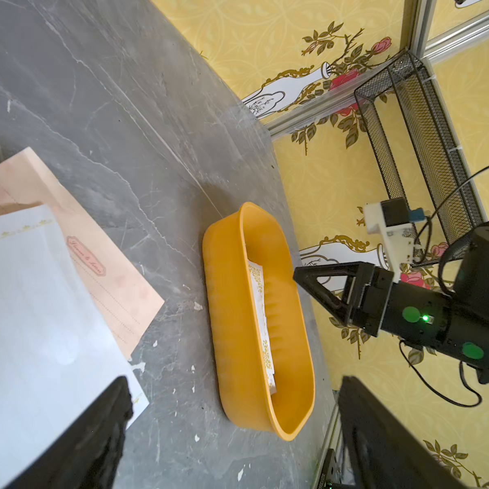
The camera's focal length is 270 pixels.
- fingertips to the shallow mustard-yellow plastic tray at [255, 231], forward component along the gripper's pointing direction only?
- 28.9 centimetres
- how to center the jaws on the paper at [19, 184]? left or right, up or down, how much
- left by 12.3 centimetres; up by 4.2 centimetres
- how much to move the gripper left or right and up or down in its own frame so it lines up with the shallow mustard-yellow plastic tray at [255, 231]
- right by 3.4 centimetres; down by 8.1 centimetres
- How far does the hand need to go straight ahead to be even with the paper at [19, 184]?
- 9.1 centimetres
